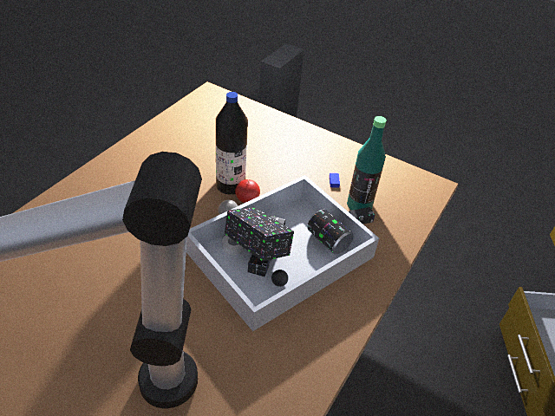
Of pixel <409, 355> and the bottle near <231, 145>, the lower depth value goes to the bottle near <231, 145>.
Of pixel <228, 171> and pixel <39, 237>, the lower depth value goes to pixel <39, 237>.
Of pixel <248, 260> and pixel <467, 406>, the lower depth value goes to pixel <248, 260>.
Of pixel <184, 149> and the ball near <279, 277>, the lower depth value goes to the ball near <279, 277>.
